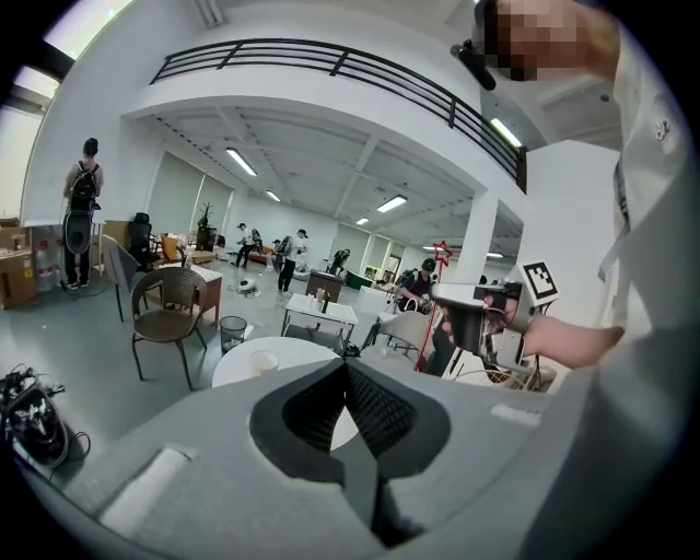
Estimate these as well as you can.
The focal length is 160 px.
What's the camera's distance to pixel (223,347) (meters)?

1.192 m

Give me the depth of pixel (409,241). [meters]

4.930 m

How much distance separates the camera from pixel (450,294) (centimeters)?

21.1 cm

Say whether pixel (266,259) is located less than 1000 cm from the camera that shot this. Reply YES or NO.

YES

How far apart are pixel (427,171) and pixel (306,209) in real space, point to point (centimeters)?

426.6 cm

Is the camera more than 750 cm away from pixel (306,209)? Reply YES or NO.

NO

